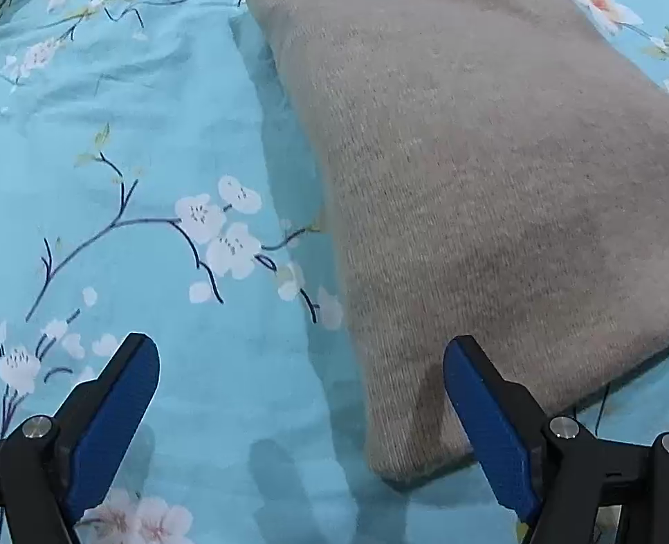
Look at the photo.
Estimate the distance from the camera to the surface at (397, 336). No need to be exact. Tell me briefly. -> About 14cm from the camera.
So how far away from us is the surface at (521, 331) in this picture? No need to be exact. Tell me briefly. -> Looks like 15cm.
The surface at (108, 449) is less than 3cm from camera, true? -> no
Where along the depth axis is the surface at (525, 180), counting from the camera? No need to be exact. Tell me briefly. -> The depth is 15cm.
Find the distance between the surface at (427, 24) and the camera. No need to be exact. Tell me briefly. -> I'd say 19cm.
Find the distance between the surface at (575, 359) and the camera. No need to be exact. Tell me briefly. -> Close to 15cm.
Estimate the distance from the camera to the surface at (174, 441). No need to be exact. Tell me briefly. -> Depth: 16cm.
